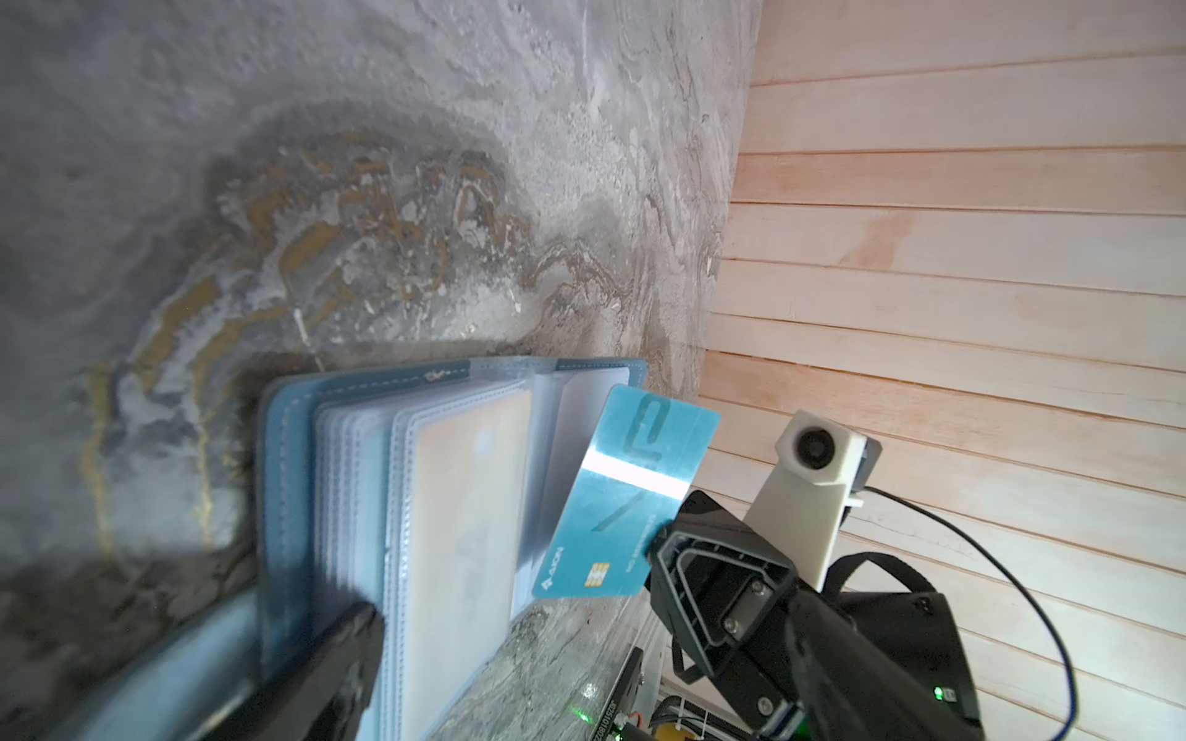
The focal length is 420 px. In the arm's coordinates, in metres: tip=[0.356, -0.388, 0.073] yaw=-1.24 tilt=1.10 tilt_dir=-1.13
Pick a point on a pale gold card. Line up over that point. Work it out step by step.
Pale gold card: pixel (468, 499)
Where the gripper would land: (439, 559)
Gap right in the image ≈ 0.013 m
Gap up in the image ≈ 0.009 m
Image right, in the arm's axes = (cos(yaw), sin(yaw)) = (cos(-1.24), sin(-1.24)) = (0.325, -0.946)
Image up, in the arm's axes = (-sin(yaw), cos(yaw)) = (0.946, 0.325)
Move = gap right × image right + gap up × image up = 0.013 × (0.325, -0.946) + 0.009 × (0.946, 0.325) = (0.013, -0.009) m
Goal = tip + move = (0.356, -0.388) + (0.013, -0.009) = (0.369, -0.397) m
Distance to move = √(0.013² + (-0.009)²) = 0.016 m
Lined up before the move (within 0.02 m)? 0.016 < 0.02, so yes
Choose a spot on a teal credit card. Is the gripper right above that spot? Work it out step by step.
Teal credit card: pixel (630, 493)
Where the gripper would land: (439, 559)
Gap right in the image ≈ 0.067 m
Gap up in the image ≈ -0.012 m, after correcting for the viewing angle (in raw pixels, the point is above the landing spot)
Image right, in the arm's axes = (cos(yaw), sin(yaw)) = (cos(-1.24), sin(-1.24)) = (0.325, -0.946)
Image up, in the arm's axes = (-sin(yaw), cos(yaw)) = (0.946, 0.325)
Move = gap right × image right + gap up × image up = 0.067 × (0.325, -0.946) + (-0.012) × (0.946, 0.325) = (0.010, -0.067) m
Goal = tip + move = (0.356, -0.388) + (0.010, -0.067) = (0.366, -0.455) m
Distance to move = √(0.010² + (-0.067)²) = 0.068 m
Lined up (within 0.02 m)? 0.068 ≥ 0.02, so no
